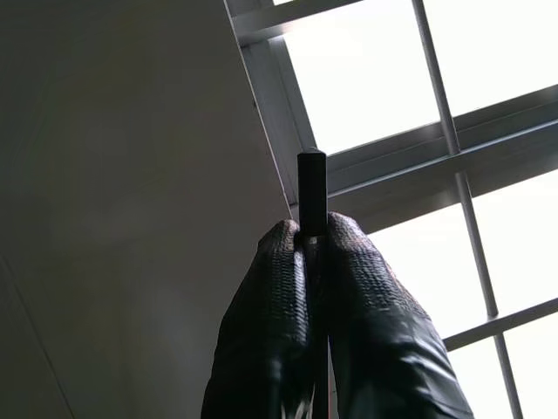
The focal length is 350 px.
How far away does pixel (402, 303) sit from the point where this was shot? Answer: I'd say 6.0 centimetres.
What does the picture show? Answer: Two dark, textured gripper fingers hold a slim black object upright in front of a plain wall and a bright, barred window.
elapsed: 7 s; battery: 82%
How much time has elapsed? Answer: 7 seconds have elapsed.
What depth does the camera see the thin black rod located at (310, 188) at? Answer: That's 7.9 centimetres.
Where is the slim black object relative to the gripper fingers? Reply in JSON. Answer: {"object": "slim black object", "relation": "between", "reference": "gripper fingers"}
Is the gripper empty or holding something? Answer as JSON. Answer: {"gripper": "holding something"}
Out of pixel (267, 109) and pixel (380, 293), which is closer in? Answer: Pixel (380, 293) is closer.
